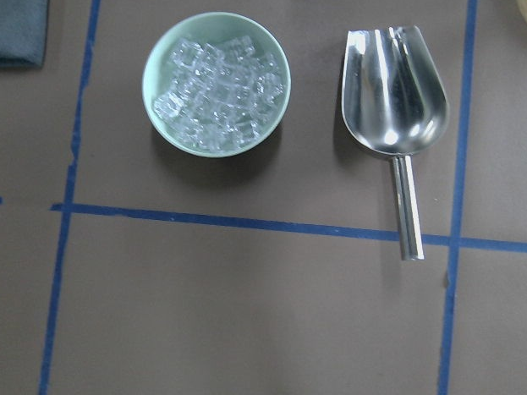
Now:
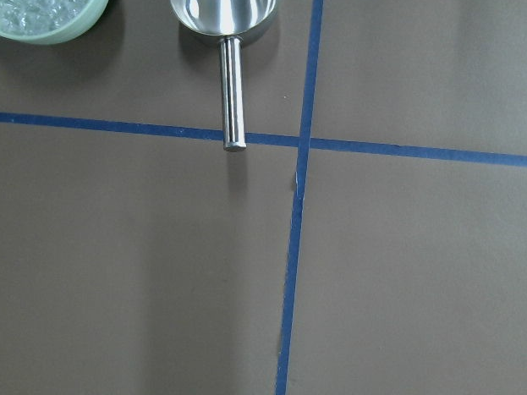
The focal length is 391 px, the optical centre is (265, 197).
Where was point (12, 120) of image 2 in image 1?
[172, 218]
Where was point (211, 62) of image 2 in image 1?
[365, 165]
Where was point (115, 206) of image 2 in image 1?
[273, 302]
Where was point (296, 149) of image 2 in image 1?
[447, 248]
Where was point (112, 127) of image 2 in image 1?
[270, 226]
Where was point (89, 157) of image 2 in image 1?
[247, 255]
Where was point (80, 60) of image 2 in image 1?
[238, 162]
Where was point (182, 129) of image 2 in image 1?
[337, 229]
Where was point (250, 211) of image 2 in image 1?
[404, 307]
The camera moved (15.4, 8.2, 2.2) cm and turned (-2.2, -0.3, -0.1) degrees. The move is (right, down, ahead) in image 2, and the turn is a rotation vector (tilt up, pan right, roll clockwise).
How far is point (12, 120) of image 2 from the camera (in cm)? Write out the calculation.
Match in image 1: (172, 218)
Lens distortion: small
With the camera's turn undone = (172, 218) rotated by (2.2, 0.3, 0.1) degrees = (174, 203)
Disparity in x = 174 - 12 = 162 px
Pixels from centre = 174 - 265 = -91 px
Depth = (focal length × move right - pixels from centre × move ahead) / disparity = (391 × 15.4 - (-91) × 2.2) / 162 = (6021.4 - (-200.2)) / 162 = 6221.6 / 162 = 38.4 cm
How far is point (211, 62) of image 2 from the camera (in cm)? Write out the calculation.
Match in image 1: (365, 165)
Lens distortion: small
With the camera's turn undone = (365, 165) rotated by (2.2, 0.3, 0.1) degrees = (368, 150)
Disparity in x = 368 - 211 = 157 px
Pixels from centre = 368 - 265 = 103 px
Depth = (focal length × move right - pixels from centre × move ahead) / disparity = (391 × 15.4 - 103 × 2.2) / 157 = (6021.4 - 226.6) / 157 = 5794.8 / 157 = 36.9 cm
